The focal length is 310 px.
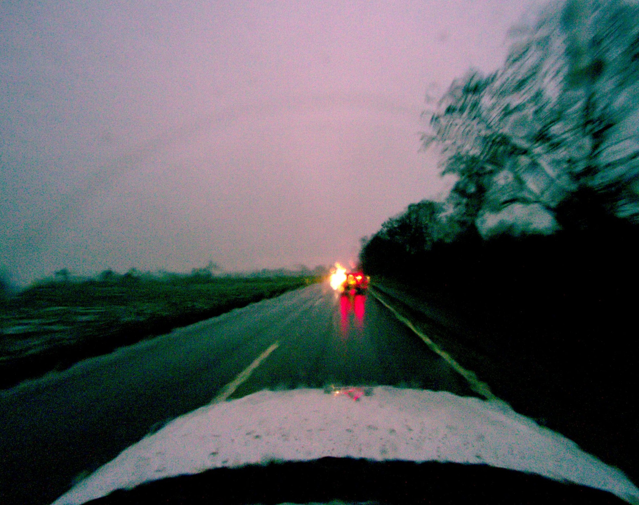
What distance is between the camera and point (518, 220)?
17.6 m

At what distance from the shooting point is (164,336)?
8671 mm

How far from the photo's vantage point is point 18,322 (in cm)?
2154

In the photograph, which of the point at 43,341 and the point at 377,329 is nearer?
the point at 377,329

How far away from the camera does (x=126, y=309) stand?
27612 millimetres

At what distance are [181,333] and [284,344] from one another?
14.8ft

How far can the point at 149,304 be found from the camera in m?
31.5

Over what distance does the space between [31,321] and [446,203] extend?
32.3 m

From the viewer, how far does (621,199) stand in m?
9.06

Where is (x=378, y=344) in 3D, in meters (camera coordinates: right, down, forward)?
(1.26, 1.92, 6.26)

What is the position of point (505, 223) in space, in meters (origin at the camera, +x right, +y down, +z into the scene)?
(11.27, -1.72, 17.78)

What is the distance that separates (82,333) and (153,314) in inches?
276

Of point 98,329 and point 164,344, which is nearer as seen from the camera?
point 164,344

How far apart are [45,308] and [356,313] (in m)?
31.7

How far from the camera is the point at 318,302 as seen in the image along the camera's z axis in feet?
51.3

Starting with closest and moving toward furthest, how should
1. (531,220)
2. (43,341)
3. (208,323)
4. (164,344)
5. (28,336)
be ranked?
(164,344) → (208,323) → (43,341) → (28,336) → (531,220)

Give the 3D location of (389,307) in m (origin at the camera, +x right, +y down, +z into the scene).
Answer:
(3.14, 2.40, 13.31)

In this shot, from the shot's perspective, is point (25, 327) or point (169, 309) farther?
point (169, 309)

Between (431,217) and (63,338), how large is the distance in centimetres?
3418

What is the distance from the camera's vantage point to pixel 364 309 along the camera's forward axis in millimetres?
21281

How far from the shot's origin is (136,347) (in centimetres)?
754

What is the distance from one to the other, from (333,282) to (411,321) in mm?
13197

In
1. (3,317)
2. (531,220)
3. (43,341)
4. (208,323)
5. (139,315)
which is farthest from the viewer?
(3,317)
